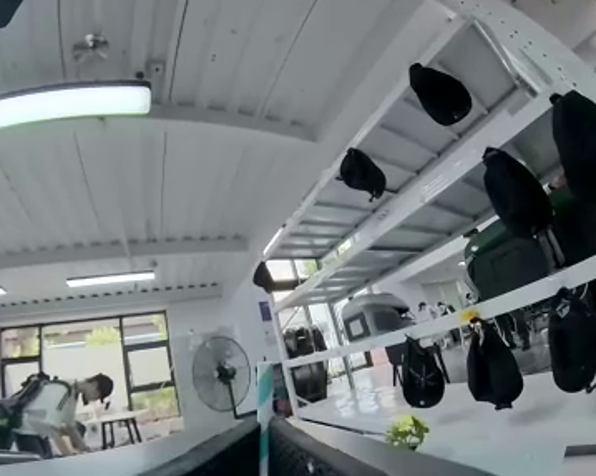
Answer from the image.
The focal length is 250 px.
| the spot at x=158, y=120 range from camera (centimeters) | 156 |
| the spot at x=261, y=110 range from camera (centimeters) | 202 |
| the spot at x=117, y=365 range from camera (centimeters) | 337 |
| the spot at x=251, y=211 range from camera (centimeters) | 315 |
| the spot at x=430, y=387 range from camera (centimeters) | 72 |
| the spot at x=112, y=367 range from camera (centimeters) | 331 |
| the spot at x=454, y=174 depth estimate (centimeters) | 78 |
